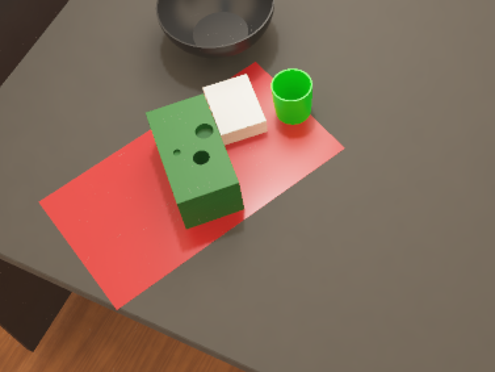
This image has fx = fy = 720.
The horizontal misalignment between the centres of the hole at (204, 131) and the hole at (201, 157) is 0.048 m.
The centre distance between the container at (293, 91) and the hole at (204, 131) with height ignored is 0.161 m.
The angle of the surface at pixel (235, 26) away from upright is 90°.
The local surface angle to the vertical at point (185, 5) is 43°.
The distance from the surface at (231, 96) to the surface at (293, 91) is 0.103 m.
